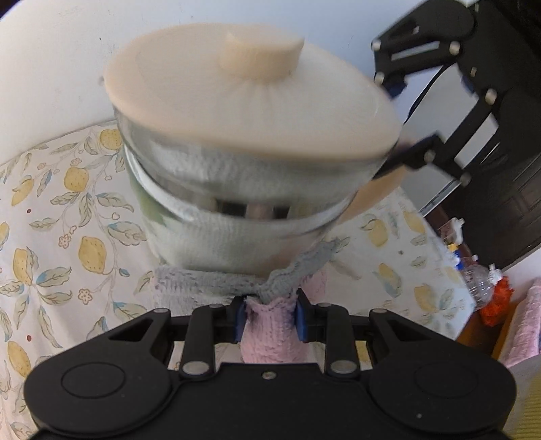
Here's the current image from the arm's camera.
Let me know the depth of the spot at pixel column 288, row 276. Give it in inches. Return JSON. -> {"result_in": 5.2}
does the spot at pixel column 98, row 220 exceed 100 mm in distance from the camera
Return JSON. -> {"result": true}
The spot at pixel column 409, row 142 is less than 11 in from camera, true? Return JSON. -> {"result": true}
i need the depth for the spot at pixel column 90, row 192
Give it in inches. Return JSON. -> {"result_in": 9.3}
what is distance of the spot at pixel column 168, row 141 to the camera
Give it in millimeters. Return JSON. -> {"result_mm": 67}
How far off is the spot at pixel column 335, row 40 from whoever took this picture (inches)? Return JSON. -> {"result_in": 14.3}
